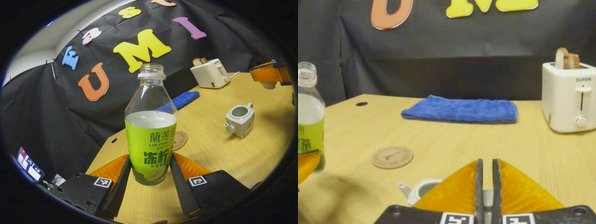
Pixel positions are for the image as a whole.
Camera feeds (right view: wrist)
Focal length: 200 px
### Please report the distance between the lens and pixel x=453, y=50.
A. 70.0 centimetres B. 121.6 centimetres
A

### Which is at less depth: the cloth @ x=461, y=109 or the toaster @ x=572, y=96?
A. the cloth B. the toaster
B

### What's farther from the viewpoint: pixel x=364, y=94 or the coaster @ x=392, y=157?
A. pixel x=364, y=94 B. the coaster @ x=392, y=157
A

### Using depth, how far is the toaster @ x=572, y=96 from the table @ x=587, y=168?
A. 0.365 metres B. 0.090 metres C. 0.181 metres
C

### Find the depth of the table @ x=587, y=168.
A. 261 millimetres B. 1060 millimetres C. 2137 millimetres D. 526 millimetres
A

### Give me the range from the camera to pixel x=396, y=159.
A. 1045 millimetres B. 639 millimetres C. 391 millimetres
C

